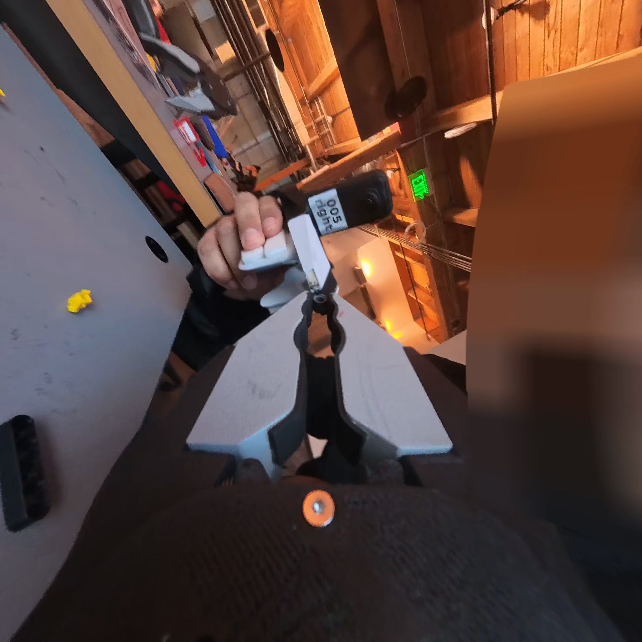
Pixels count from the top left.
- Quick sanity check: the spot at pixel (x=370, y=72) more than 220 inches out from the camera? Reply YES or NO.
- NO.
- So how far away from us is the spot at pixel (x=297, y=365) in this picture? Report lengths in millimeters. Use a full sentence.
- The spot at pixel (x=297, y=365) is at a depth of 87 millimeters.
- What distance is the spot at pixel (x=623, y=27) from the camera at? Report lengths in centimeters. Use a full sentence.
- From where the picture was taken, the spot at pixel (x=623, y=27) is about 175.6 centimeters away.
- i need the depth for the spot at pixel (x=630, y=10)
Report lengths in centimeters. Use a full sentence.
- The z-distance from the camera to the spot at pixel (x=630, y=10) is 170.3 centimeters.
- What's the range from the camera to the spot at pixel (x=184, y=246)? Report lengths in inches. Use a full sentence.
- The spot at pixel (x=184, y=246) has a depth from the camera of 19.6 inches.
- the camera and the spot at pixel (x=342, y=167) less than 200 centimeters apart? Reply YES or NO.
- NO.
